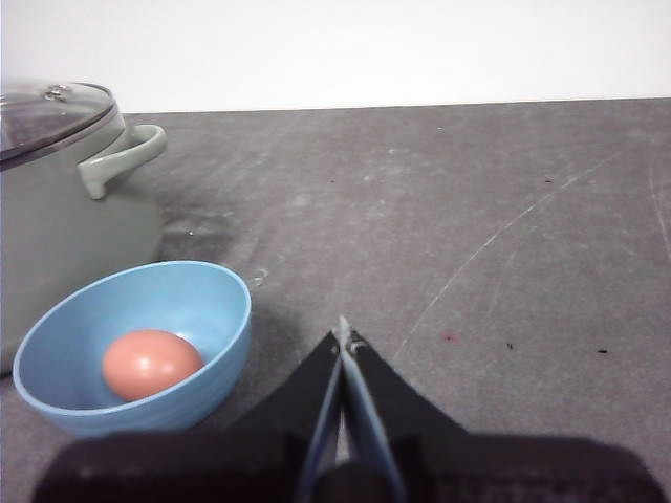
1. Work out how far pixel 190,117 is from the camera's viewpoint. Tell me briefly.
The estimated depth of pixel 190,117 from the camera is 31.7 in.
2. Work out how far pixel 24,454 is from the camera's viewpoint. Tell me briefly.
The estimated depth of pixel 24,454 from the camera is 10.2 in.
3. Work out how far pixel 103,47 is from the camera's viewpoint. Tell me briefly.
The estimated depth of pixel 103,47 from the camera is 31.5 in.
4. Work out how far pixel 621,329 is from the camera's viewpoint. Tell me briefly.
The estimated depth of pixel 621,329 from the camera is 11.9 in.
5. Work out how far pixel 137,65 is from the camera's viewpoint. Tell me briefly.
The estimated depth of pixel 137,65 from the camera is 31.9 in.
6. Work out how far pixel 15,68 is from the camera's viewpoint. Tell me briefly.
The estimated depth of pixel 15,68 from the camera is 33.5 in.
